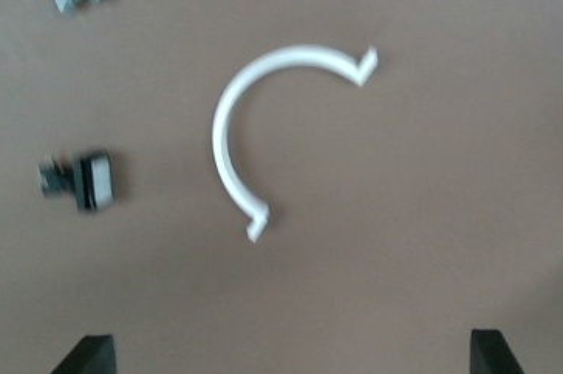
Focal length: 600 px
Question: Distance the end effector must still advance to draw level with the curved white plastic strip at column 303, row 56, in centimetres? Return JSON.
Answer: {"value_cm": 36}

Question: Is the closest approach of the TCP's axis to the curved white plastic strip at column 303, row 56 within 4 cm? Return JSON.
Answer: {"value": false}

